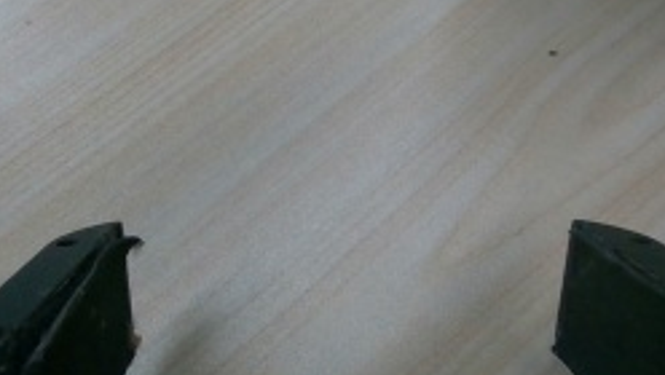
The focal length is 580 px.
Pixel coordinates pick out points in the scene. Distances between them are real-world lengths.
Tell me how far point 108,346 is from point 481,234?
0.249 feet

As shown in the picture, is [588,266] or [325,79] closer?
[588,266]

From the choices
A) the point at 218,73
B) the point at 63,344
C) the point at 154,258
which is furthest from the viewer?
the point at 218,73

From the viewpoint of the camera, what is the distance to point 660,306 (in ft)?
0.241

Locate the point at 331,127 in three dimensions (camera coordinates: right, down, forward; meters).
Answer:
(-0.001, -0.014, 0.135)

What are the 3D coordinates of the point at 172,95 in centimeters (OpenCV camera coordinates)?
(-3.9, -2.3, 14.1)

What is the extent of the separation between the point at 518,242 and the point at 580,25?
0.060m

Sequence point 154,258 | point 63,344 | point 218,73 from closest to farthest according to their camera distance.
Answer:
point 63,344, point 154,258, point 218,73

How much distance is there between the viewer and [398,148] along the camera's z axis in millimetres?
132

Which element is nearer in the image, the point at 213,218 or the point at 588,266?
the point at 588,266

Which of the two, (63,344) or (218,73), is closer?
(63,344)

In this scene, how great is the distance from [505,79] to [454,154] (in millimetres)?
24

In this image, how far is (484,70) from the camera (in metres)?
0.140

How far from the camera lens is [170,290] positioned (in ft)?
0.391

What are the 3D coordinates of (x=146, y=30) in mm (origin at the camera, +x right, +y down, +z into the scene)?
(-49, -41, 150)

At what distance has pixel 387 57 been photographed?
143mm

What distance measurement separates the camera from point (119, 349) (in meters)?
0.090

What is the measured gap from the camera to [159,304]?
11.8cm

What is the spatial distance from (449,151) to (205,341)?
0.066 m

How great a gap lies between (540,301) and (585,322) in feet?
0.093

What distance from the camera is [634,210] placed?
12.2 cm

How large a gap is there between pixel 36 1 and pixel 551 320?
0.151 metres

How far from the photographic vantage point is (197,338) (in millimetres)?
115
